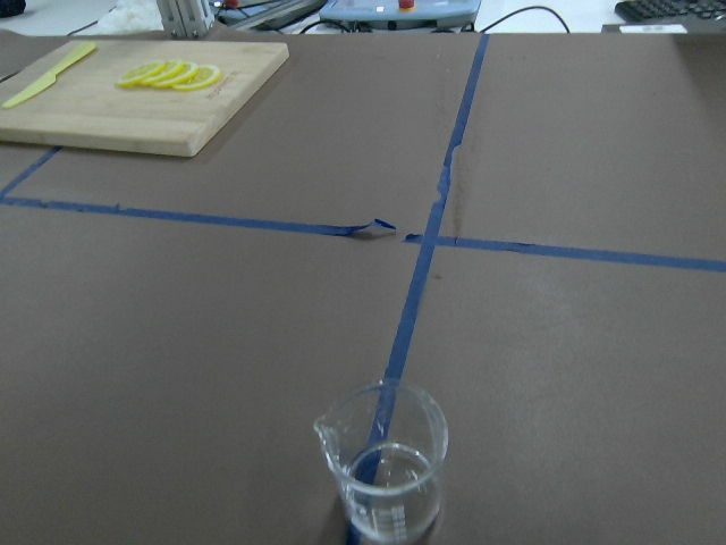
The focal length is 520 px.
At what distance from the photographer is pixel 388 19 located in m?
0.950

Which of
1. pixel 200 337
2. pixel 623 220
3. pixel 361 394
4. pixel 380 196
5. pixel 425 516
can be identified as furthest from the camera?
pixel 380 196

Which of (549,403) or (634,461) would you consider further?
(549,403)

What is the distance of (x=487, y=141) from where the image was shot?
1.528 feet

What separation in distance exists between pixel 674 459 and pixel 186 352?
0.270 metres

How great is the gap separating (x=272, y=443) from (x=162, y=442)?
0.060 meters

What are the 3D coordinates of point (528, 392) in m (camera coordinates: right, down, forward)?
(0.087, 0.065, 0.281)

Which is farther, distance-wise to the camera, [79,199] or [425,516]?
[79,199]

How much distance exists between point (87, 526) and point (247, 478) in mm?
78

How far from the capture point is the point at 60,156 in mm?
518

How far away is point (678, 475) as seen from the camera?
0.242m

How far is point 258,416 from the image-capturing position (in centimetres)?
28.6

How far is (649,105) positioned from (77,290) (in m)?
0.509

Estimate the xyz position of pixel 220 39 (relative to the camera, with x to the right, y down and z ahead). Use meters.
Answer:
(-0.191, -0.307, 0.696)

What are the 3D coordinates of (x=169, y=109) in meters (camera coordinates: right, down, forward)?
(-0.198, -0.164, 0.533)

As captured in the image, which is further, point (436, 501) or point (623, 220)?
point (623, 220)

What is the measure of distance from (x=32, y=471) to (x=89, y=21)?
4.068 ft

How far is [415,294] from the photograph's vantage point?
34.0 centimetres

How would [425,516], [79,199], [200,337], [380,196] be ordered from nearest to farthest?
[425,516] → [200,337] → [380,196] → [79,199]

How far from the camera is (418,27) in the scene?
954 mm

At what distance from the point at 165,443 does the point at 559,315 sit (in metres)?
0.236

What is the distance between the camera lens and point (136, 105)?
0.549 meters

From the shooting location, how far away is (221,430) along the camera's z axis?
281 mm
